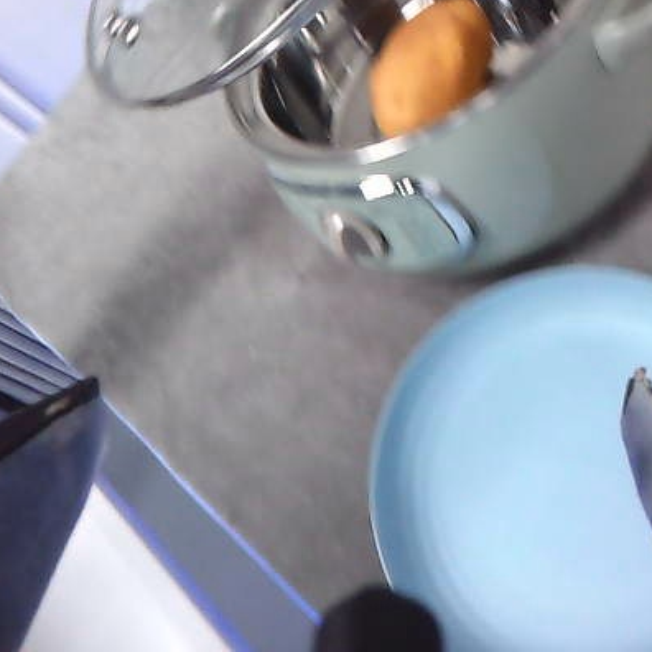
<question>Suppose the lens faces south horizontally: is the orange-brown potato at (x=432, y=63) more to the west or east of the image centre?</question>
<answer>west</answer>
<question>To move the orange-brown potato at (x=432, y=63) toward the middle of the image, do I slide it right or left?</question>
<answer>left</answer>
